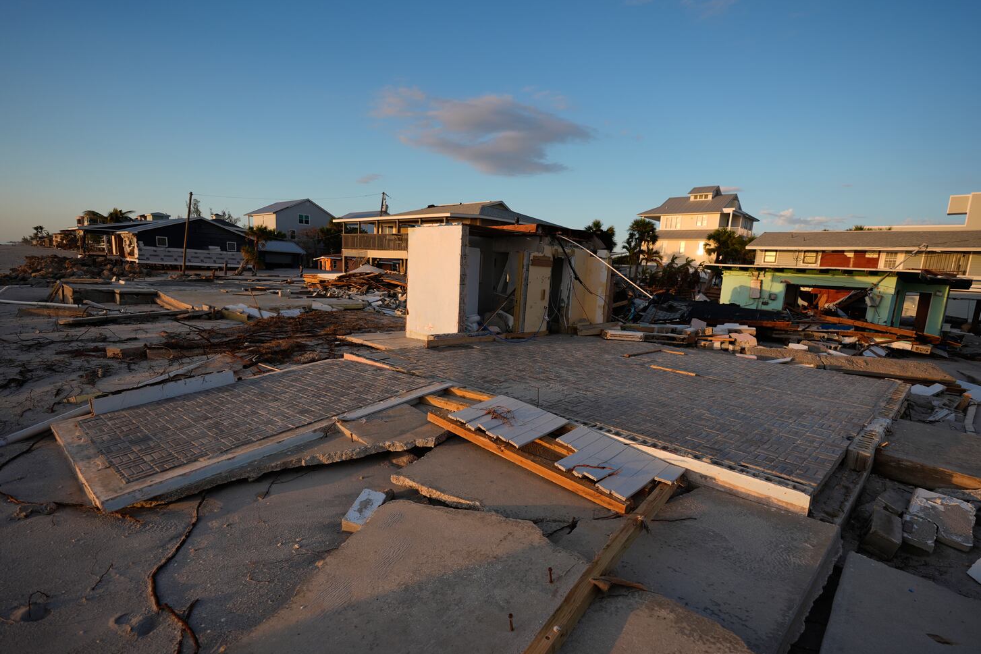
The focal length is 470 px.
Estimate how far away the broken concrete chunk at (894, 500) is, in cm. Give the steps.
Edges: (877, 496), (908, 505)
True span ≈ 30.6 cm
Span in the image = sqrt((908 - 877)^2 + (505 - 496)^2) = 32 px
Distance = focal length * true span / span in the image = 470 * 30.6 / 32 = 449.4 cm
